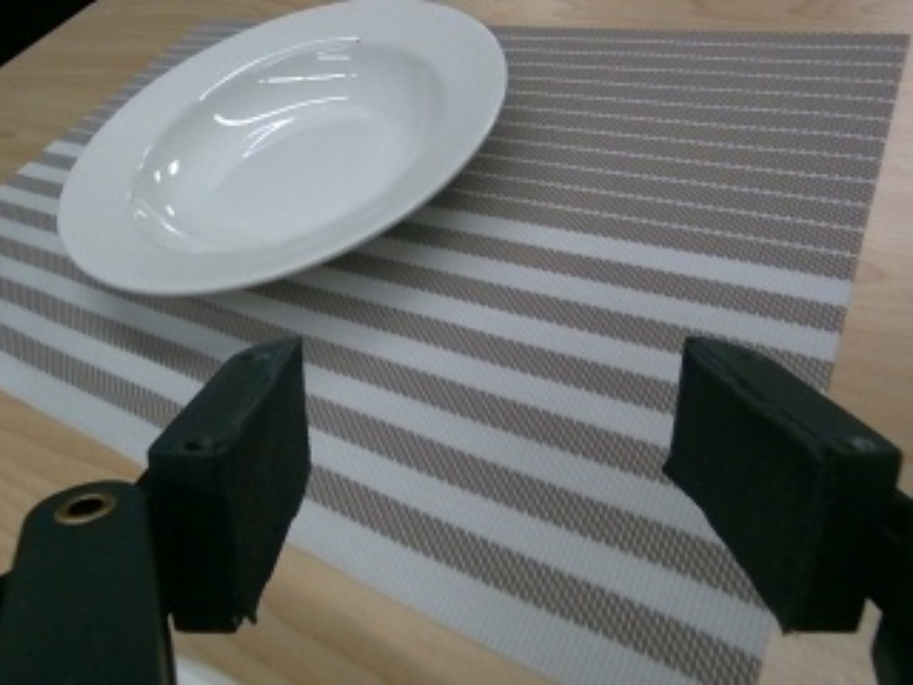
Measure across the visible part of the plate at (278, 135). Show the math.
True size ≈ 20.5 cm
Edge pixels: (67, 253), (496, 39)
Apparent size = √((496 - 67)² + (253 - 39)²) = 479 px
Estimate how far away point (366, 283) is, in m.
0.254
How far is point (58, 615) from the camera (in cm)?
5.2
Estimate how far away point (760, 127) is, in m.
0.256
